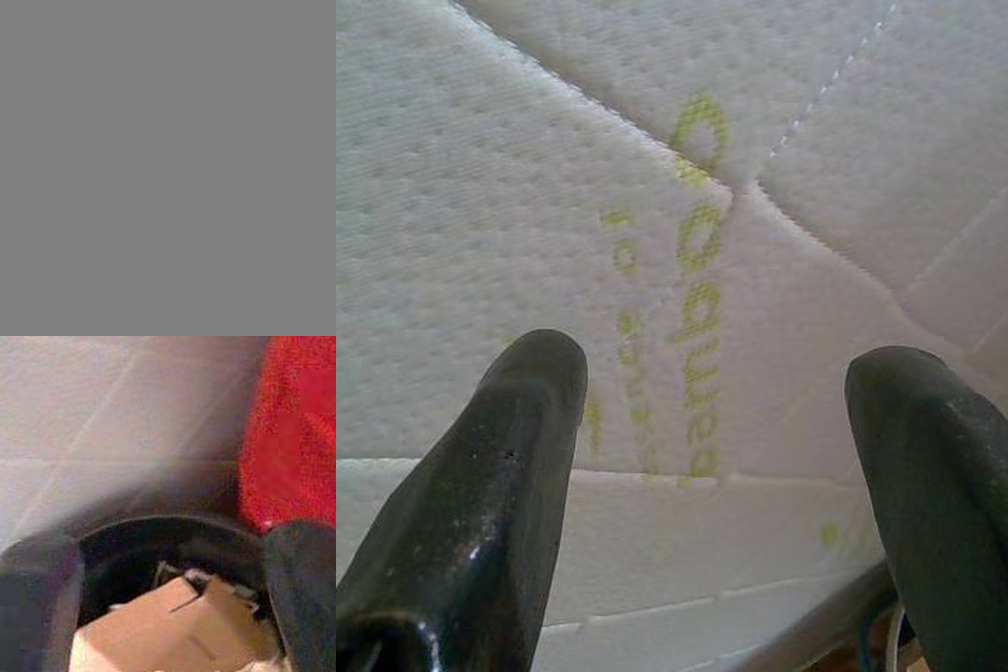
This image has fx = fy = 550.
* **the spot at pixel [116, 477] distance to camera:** 48 cm
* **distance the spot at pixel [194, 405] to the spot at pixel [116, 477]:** 10 cm
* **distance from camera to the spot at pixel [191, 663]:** 47 cm
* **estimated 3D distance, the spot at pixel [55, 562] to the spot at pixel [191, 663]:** 41 cm
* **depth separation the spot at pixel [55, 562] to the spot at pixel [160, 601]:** 40 cm
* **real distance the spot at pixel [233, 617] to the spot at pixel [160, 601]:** 7 cm
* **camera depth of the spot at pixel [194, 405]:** 43 cm
